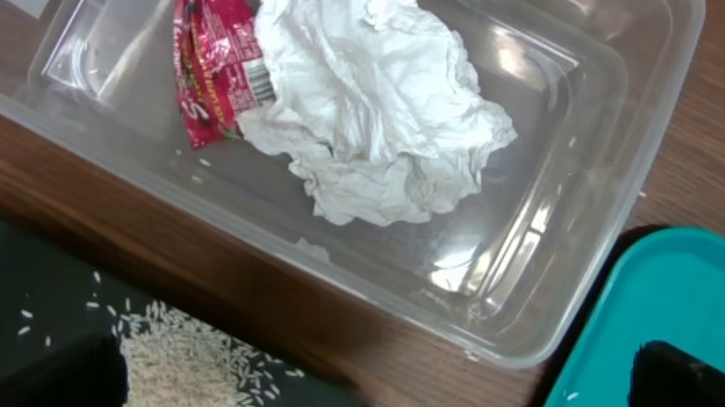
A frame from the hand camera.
When the wrist drifts left in the image from above the white tissue, is it going away from or toward the red wrapper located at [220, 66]?
toward
To slide the white tissue away from the red wrapper, which way do I push it, right or left, from the camera's view?
right
